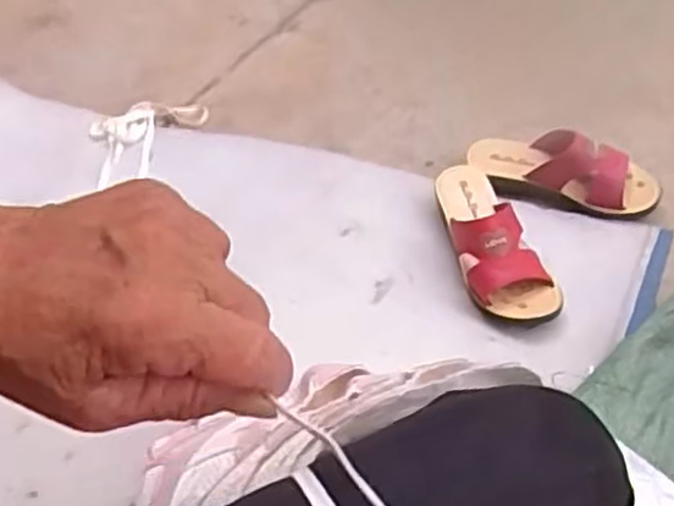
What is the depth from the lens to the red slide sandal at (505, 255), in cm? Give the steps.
Edges: (444, 170), (534, 323)
Physical size parallel to the image plane ≈ 19.5 cm
Size in the image = √((534 - 444)² + (323 - 170)²) = 178 px
Focal length ≈ 820 px
Depth = focal length · physical size / size in the image = 820 · 19.5 / 178 = 89.8 cm
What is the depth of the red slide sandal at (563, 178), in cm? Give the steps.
Edges: (472, 144), (660, 198)
Physical size parallel to the image plane ≈ 22.9 cm
Size in the image = √((660 - 472)² + (198 - 144)²) = 196 px
Depth = focal length · physical size / size in the image = 820 · 22.9 / 196 = 95.8 cm
